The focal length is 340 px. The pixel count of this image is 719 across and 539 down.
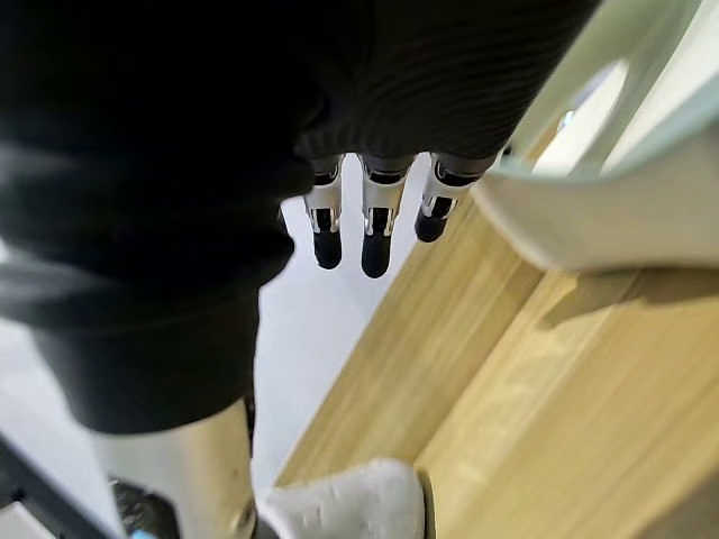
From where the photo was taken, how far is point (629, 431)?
12.9 centimetres

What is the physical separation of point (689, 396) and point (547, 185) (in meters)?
0.092

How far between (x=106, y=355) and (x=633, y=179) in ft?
0.524

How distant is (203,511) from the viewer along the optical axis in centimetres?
6.9

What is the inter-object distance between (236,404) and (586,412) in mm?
158

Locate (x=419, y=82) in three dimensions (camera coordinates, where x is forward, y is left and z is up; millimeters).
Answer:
(56, -12, 33)

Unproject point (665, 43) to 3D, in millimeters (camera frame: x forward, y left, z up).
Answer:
(189, -183, 140)

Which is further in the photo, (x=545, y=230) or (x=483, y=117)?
(x=545, y=230)

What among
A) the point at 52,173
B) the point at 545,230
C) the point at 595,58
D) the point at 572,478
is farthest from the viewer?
the point at 595,58

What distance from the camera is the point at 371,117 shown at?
63mm

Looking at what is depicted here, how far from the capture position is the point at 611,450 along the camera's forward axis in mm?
131

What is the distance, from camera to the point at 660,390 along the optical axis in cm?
12.7

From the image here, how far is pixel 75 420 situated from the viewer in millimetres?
64

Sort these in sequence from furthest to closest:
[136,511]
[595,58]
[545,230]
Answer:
[595,58] → [545,230] → [136,511]

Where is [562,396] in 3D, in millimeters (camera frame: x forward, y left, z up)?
(170, -107, -57)

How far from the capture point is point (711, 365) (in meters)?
0.115

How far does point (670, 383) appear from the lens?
12.4 cm

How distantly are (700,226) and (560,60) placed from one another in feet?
0.348

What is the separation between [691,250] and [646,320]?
0.034 metres

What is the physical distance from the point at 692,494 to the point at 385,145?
13.8 cm

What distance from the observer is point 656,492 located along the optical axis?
0.110m

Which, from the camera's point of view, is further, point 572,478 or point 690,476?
point 572,478

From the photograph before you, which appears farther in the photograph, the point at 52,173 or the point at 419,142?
the point at 419,142
